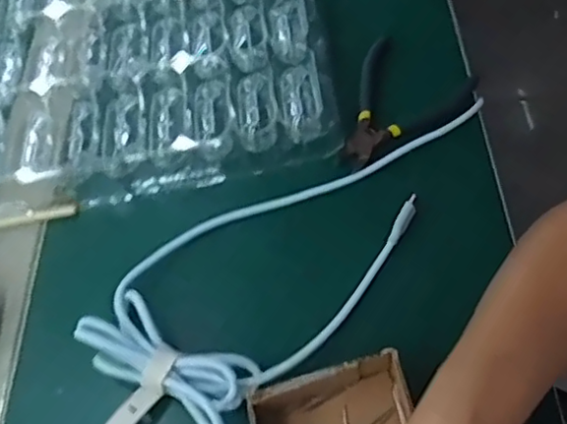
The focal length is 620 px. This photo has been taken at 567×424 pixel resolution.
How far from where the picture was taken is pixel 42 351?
0.408 metres

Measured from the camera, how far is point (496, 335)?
0.933ft

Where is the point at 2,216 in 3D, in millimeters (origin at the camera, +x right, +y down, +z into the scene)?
(-172, -1, 434)

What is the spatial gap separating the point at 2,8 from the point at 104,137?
17.2 centimetres

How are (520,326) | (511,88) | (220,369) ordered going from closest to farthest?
1. (520,326)
2. (220,369)
3. (511,88)

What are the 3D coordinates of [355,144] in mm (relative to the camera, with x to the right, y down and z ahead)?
(52, -48, 429)

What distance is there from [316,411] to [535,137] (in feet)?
4.915

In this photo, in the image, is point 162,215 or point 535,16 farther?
point 535,16

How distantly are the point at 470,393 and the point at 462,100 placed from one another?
0.246 m

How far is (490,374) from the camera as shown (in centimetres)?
27.3

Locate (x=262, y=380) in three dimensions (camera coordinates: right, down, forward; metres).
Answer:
(-0.008, 0.089, 0.364)

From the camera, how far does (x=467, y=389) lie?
0.266 metres

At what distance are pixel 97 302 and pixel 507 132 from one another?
1.495m

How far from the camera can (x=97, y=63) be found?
0.491 metres

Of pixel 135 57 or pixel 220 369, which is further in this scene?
pixel 135 57

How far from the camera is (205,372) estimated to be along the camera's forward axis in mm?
358

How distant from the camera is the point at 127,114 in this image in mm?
462

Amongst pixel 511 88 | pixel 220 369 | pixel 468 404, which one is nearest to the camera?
pixel 468 404

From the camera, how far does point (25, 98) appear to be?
482 mm

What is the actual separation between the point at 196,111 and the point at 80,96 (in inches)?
3.51

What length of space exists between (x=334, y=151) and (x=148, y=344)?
0.163 m

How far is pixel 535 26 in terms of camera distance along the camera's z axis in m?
1.506
